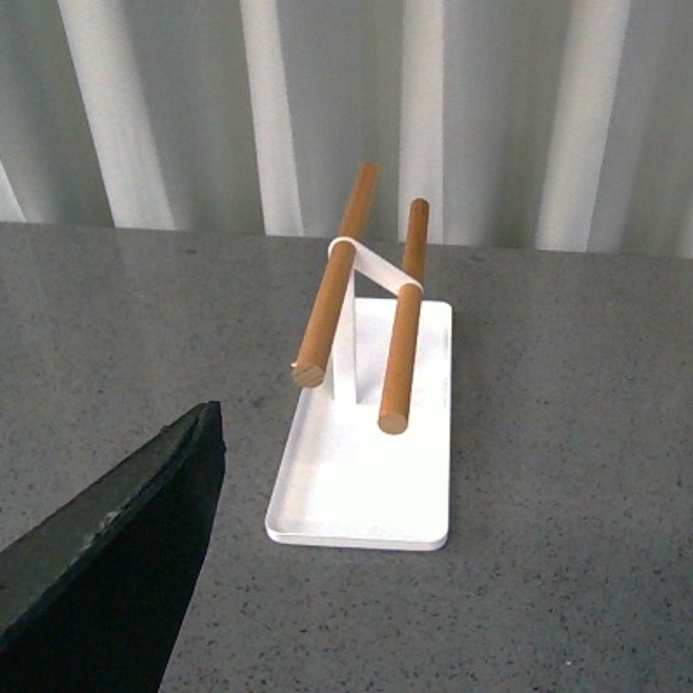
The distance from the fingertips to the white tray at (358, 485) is 35.5 cm.
